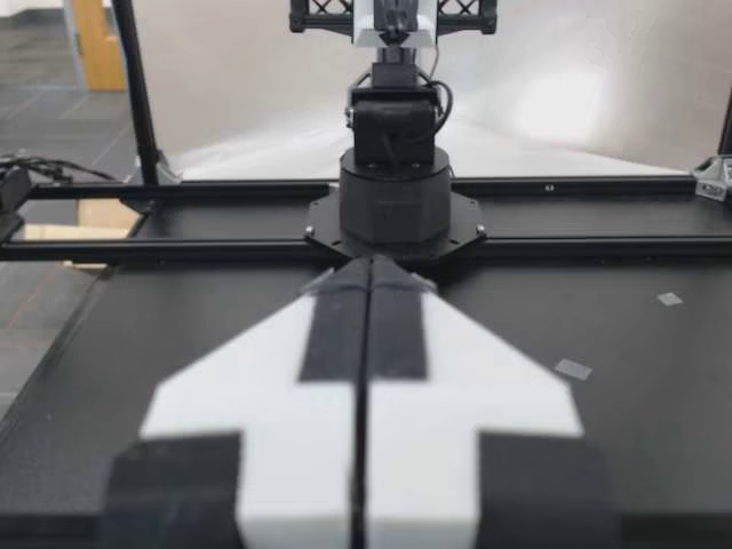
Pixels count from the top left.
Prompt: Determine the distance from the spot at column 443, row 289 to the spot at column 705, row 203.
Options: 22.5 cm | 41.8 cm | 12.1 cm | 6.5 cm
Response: 41.8 cm

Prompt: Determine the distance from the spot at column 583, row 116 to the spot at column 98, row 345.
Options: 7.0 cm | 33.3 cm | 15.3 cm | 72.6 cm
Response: 72.6 cm

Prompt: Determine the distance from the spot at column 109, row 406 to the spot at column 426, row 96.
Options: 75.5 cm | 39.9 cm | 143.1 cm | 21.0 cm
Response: 39.9 cm

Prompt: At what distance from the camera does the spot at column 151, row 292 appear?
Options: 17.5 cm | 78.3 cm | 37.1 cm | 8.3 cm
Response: 78.3 cm

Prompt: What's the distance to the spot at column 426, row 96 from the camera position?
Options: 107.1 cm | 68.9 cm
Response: 68.9 cm

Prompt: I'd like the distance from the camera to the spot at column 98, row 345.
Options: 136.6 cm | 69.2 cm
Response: 69.2 cm

